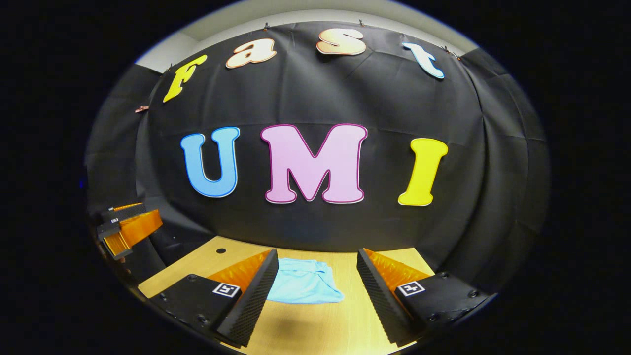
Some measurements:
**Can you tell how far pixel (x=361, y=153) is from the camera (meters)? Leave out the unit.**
0.505

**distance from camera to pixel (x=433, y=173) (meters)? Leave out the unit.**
0.494

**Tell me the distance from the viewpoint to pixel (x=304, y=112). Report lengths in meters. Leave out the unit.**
0.481

